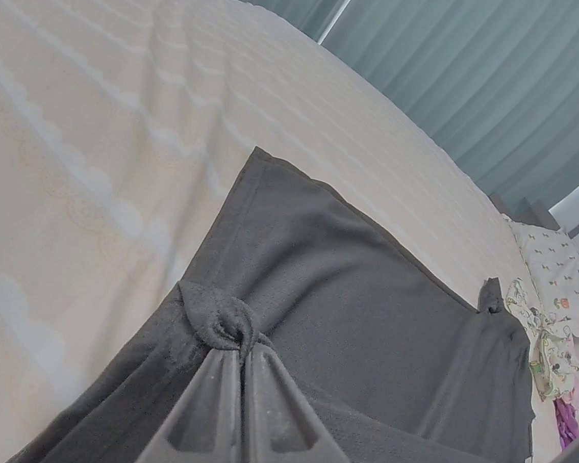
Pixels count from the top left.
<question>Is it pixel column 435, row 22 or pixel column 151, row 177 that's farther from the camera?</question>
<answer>pixel column 435, row 22</answer>
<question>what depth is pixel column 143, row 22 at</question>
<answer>27.7 cm</answer>
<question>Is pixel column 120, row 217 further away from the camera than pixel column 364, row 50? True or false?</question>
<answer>false</answer>
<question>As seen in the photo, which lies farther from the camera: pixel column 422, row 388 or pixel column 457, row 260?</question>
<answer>pixel column 457, row 260</answer>
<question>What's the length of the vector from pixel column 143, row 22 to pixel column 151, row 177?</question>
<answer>31.6 cm</answer>
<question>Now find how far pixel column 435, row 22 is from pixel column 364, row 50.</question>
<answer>41.7 cm</answer>
